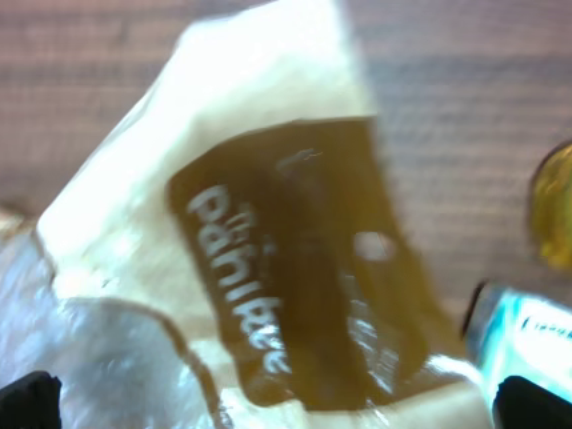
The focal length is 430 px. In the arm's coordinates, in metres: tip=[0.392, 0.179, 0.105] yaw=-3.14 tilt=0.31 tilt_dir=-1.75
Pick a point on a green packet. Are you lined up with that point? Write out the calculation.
Green packet: pixel (536, 340)
Where the gripper would land: (276, 283)
Offset right in the picture ≈ 0.110 m
Offset up in the picture ≈ -0.018 m
Picture right, in the arm's axes = (cos(yaw), sin(yaw)) = (cos(-3.14), sin(-3.14)) = (-1.000, -0.002)
Picture up, in the arm's axes = (-sin(yaw), cos(yaw)) = (0.002, -1.000)
Move = offset right × picture right + offset up × picture up = 0.110 × (-1.000, -0.002) + (-0.018) × (0.002, -1.000) = (-0.110, 0.018) m
Target = tip + move = (0.392, 0.179) + (-0.110, 0.018) = (0.282, 0.197) m
Distance to move = √((-0.110)² + 0.018²) = 0.111 m
Lined up (within 0.02 m)? 0.111 ≥ 0.02, so no
